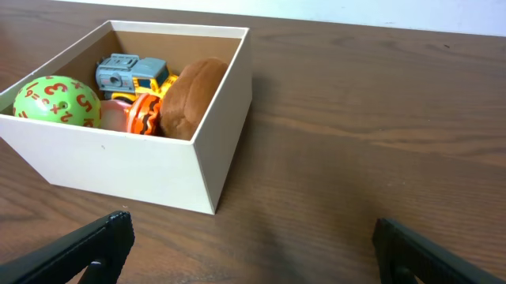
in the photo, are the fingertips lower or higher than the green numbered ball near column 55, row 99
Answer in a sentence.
The fingertips are lower in the photo.
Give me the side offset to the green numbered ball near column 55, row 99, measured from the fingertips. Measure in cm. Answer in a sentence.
With respect to the gripper tips, the lateral displacement of the green numbered ball near column 55, row 99 is 16.6 cm to the left.
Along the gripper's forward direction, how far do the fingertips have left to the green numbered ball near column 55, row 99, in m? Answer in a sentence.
Measured along the approach axis, the fingertips are short of the green numbered ball near column 55, row 99 by 0.137 m.
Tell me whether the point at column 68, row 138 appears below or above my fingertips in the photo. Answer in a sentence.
The point at column 68, row 138 appears above the fingertips in the photo.
